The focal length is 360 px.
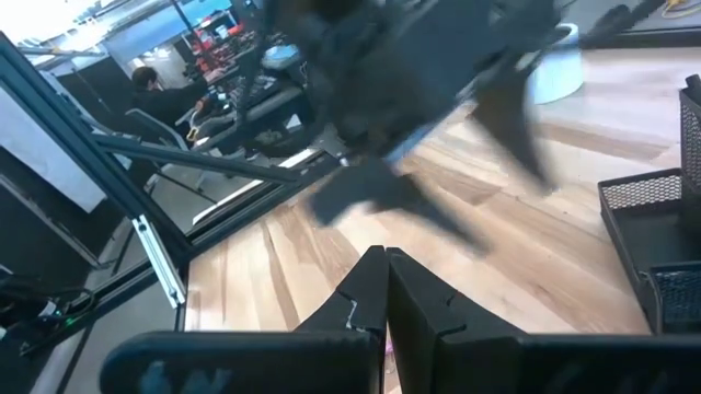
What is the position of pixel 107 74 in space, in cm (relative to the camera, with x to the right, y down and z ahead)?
(-230.2, -117.1, 331.8)

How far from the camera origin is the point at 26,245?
275.8 centimetres

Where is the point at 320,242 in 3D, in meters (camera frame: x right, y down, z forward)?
(-0.041, 0.057, 0.464)

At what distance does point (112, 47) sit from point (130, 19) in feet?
1.052

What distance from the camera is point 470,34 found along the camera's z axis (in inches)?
5.73

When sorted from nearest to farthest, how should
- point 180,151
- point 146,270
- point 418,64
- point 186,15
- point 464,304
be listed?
1. point 464,304
2. point 418,64
3. point 180,151
4. point 146,270
5. point 186,15

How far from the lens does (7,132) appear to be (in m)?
2.989

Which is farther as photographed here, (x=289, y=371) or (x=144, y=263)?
(x=144, y=263)

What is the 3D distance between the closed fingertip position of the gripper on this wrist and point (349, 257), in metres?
0.307

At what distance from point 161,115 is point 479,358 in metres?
3.898

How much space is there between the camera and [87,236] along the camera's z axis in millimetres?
3338

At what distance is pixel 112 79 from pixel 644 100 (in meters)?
4.055

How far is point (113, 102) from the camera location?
11.039ft

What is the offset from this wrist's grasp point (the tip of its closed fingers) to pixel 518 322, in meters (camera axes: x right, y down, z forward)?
(0.114, 0.073, 0.153)

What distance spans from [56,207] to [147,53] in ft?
5.360

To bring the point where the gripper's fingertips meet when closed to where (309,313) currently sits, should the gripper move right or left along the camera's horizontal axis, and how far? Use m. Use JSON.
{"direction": "left", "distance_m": 0.054}

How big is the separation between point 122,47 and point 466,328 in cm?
409.2

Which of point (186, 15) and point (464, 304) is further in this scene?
point (186, 15)

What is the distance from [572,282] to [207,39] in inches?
148.81

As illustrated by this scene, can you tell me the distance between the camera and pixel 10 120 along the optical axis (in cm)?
298.3

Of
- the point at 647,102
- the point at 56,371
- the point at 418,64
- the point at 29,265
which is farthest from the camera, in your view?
the point at 29,265

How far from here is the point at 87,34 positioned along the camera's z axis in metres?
3.234

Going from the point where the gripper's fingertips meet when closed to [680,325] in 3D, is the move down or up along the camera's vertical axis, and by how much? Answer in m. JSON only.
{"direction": "down", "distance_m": 0.057}

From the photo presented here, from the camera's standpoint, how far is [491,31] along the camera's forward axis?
0.147 metres

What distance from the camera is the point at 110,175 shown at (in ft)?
1.658

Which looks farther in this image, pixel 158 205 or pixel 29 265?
pixel 29 265

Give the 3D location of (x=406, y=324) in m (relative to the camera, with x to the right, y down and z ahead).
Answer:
(0.012, 0.028, 0.078)
